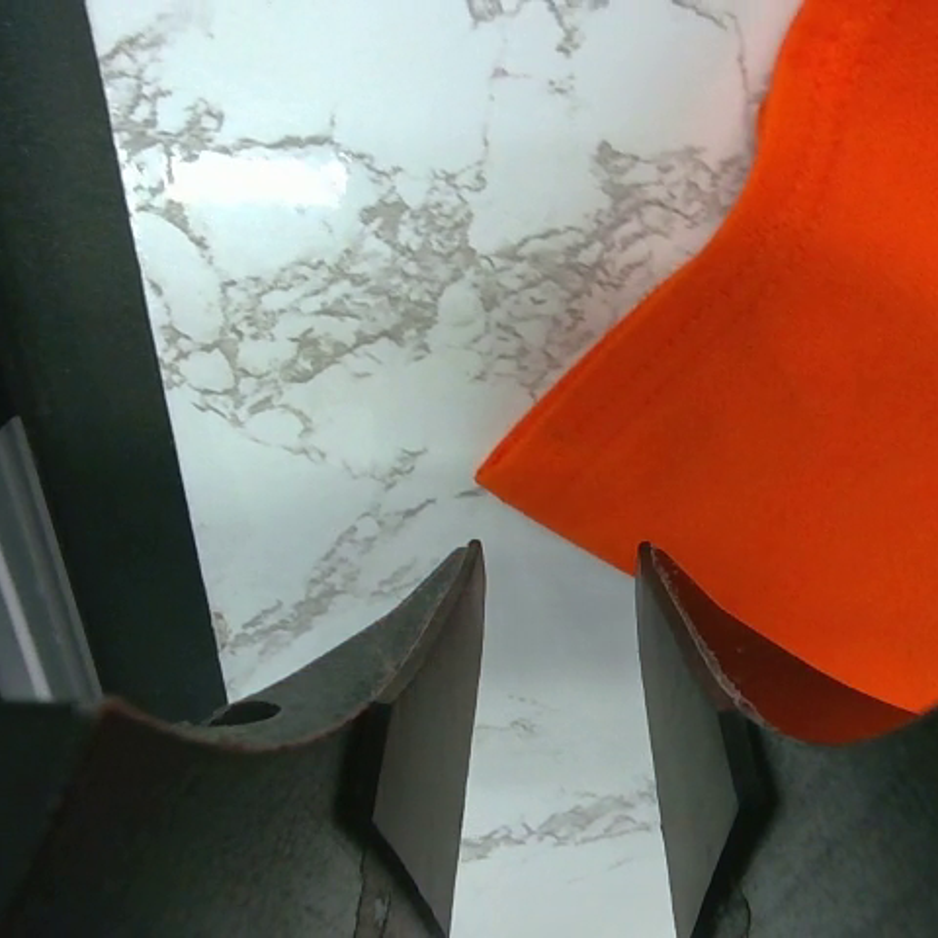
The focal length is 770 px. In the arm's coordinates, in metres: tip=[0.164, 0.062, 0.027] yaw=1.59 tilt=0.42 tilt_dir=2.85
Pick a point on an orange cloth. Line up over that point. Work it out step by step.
Orange cloth: at (897, 419)
Spot straight below the gripper: (545, 524)
Error right in the picture ~ 0.072 m
Error up in the picture ~ 0.025 m
Picture right, in the arm's axes = (cos(yaw), sin(yaw)) = (cos(1.59), sin(1.59)) = (-0.019, 1.000)
Picture up, in the arm's axes = (-sin(yaw), cos(yaw)) = (-1.000, -0.019)
Move = error right * picture right + error up * picture up = 0.072 * (-0.019, 1.000) + 0.025 * (-1.000, -0.019) = (-0.026, 0.072) m
New position = tip + move = (0.164, 0.062) + (-0.026, 0.072) = (0.138, 0.134) m
Length of the move = sqrt((-0.026)**2 + 0.072**2) = 0.077 m
Already lined up (within 0.02 m)? 0.077 >= 0.02, so no
